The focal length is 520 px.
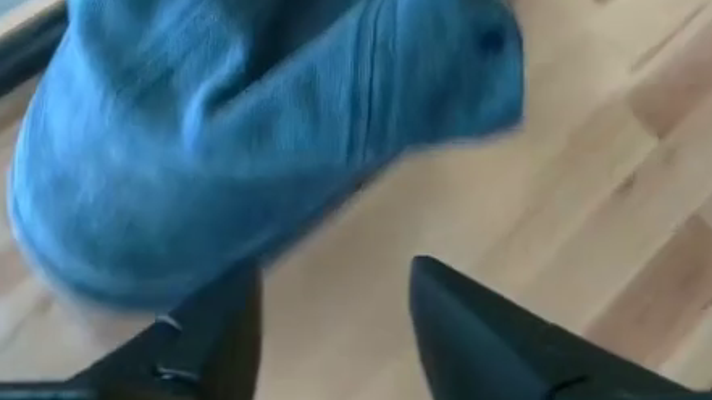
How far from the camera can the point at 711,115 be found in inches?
14.90

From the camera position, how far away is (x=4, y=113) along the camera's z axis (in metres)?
0.271

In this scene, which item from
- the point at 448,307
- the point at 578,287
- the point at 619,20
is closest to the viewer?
the point at 448,307

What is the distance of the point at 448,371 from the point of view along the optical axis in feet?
0.295

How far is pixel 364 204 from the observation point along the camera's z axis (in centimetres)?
31.0

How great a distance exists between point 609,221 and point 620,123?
0.069m

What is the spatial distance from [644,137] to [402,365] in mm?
222

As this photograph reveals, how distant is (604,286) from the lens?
330mm

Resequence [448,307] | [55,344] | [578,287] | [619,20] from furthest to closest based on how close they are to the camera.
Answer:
[619,20] > [578,287] > [55,344] > [448,307]

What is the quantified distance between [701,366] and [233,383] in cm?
34.7

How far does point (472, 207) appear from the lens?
1.063ft

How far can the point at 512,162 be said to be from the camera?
1.106 ft

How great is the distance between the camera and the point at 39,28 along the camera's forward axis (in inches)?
10.86

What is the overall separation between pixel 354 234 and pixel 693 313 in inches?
8.41

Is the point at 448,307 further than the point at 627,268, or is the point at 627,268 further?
the point at 627,268

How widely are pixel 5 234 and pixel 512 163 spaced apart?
0.297 m

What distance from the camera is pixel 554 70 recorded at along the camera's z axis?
1.183 feet

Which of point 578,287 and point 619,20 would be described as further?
point 619,20

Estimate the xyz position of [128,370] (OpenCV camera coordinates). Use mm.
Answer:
(-26, 20, 58)

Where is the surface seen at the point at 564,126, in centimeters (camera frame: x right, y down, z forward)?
(13.3, -4.8, 35.1)

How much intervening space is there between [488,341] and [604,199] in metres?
0.302

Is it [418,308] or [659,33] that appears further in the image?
[659,33]

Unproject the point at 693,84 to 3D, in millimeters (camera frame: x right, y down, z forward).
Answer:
(230, -80, 381)
